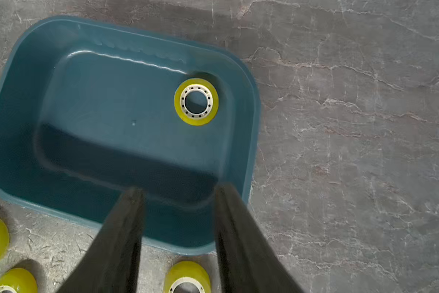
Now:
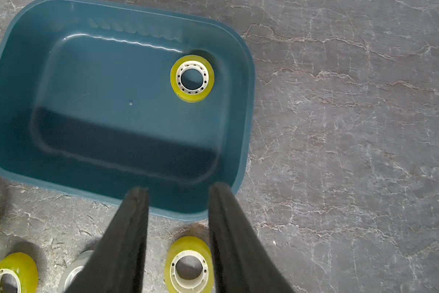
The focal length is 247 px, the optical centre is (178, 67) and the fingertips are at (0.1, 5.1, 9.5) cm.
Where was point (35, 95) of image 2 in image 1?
[39, 111]
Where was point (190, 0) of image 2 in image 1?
[196, 20]
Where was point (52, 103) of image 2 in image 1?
[56, 119]
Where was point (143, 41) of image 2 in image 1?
[148, 61]
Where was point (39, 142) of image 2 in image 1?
[41, 159]
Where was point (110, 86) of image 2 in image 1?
[114, 105]
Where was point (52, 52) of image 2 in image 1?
[56, 68]
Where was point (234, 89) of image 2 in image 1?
[238, 115]
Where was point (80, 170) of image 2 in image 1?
[82, 191]
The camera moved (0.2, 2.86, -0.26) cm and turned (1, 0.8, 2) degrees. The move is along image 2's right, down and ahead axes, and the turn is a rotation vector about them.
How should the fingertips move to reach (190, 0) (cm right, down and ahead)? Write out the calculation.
In image 1: (196, 20)
Lens distortion: small, but non-square pixels can throw off triangulation
Depth ≈ 31.5 cm
Right of the camera ≈ 1.5 cm
Down from the camera ≈ -7.9 cm
From the fingertips = (right, down, depth) - fingertips = (1.5, -7.9, 31.5) - (0.1, 5.1, 9.5) = (1.4, -13.0, 22.0) cm
Between the fingers? no
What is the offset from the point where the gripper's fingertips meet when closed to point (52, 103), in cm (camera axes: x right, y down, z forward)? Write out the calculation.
In image 1: (56, 119)
Lens distortion: small
Without the rotation = (56, 119) rotated by (-1, -0.8, -2) degrees = (53, 128)
Shift in y = 128 - 103 = 25 px
Pixels from centre = 128 - 67 = 61 px
Depth = (focal length · move down - pixels from centre · move ahead) / shift = (247 · 2.86 - 61 · (-0.26)) / 25 = (706.42 - (-15.86)) / 25 = 722.28 / 25 = 28.9 cm
Right of the camera ≈ -14.7 cm
Down from the camera ≈ 3.9 cm
From the fingertips = (right, down, depth) - fingertips = (-14.7, 3.9, 28.9) - (0.1, 5.1, 9.5) = (-14.8, -1.2, 19.4) cm
Between the fingers? no
